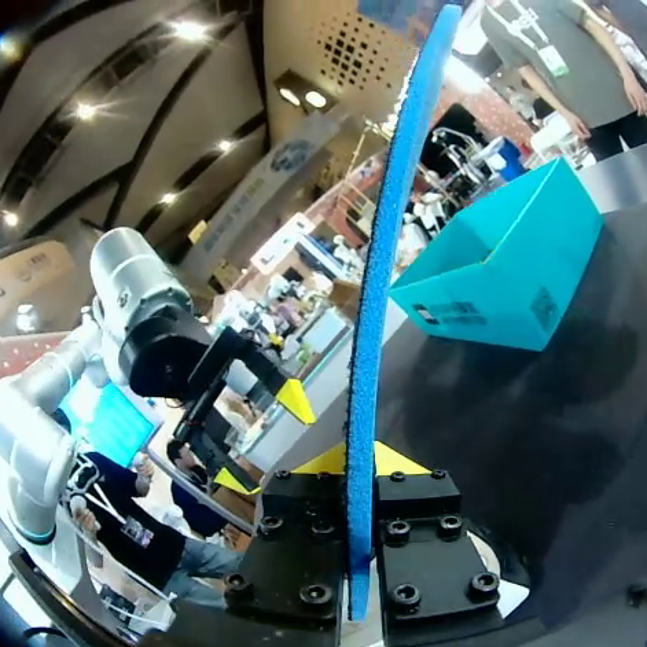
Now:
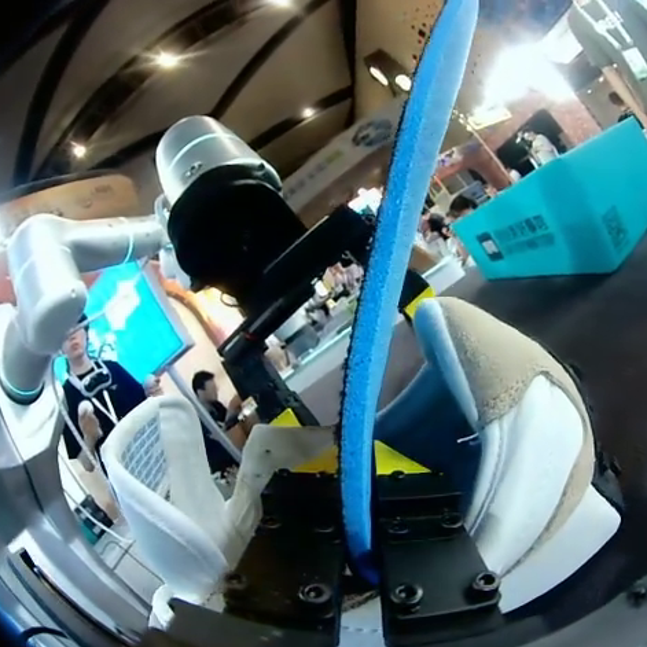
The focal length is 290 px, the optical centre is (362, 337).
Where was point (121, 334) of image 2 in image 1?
[92, 427]
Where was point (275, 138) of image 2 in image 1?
[197, 175]
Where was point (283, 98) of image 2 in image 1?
[200, 134]
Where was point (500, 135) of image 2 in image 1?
hidden
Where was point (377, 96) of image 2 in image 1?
[290, 117]
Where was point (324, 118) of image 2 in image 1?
[242, 148]
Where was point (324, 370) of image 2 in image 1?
[292, 421]
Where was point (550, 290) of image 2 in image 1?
[486, 365]
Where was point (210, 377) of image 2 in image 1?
[183, 441]
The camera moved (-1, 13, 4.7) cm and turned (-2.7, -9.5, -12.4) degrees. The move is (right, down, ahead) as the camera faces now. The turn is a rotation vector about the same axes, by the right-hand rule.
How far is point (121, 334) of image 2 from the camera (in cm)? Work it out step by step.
In image 1: (92, 427)
Lens distortion: too large to triangulate
Depth ≈ 113.8 cm
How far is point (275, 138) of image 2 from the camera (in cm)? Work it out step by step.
In image 1: (197, 175)
Lens distortion: too large to triangulate
Depth ≈ 527.1 cm
